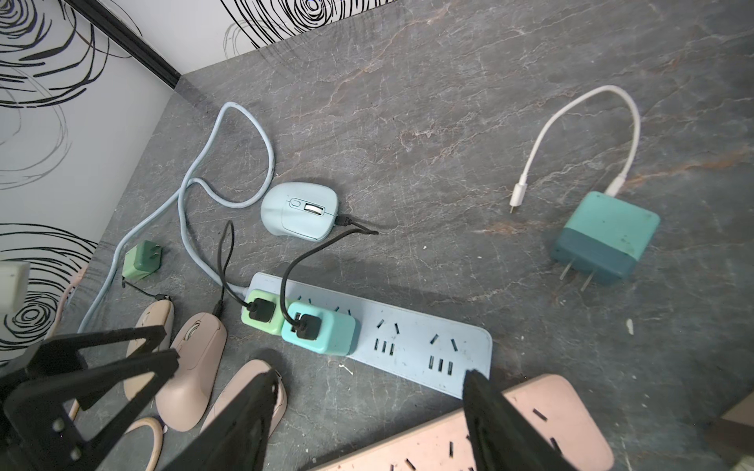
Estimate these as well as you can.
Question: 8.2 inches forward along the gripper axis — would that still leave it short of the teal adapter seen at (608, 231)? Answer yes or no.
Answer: no

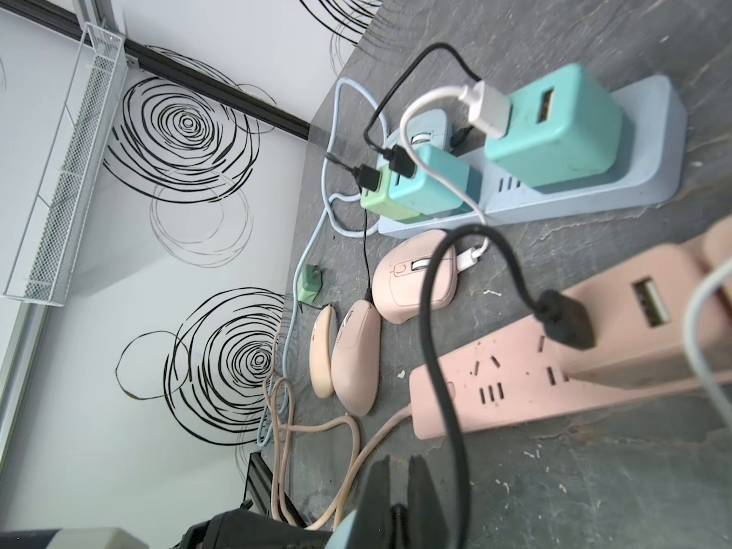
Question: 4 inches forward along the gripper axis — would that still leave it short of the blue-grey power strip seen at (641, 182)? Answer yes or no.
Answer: no

